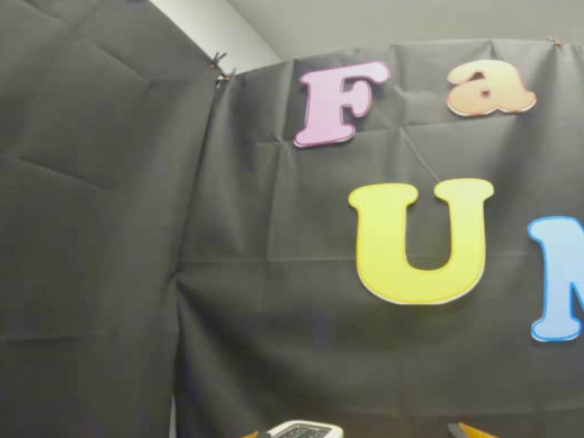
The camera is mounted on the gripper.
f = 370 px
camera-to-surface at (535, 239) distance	69 centimetres
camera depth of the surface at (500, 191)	77 centimetres
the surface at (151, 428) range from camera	74 centimetres
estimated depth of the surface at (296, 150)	110 centimetres
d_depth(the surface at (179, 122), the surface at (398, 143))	19 centimetres
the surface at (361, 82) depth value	112 centimetres
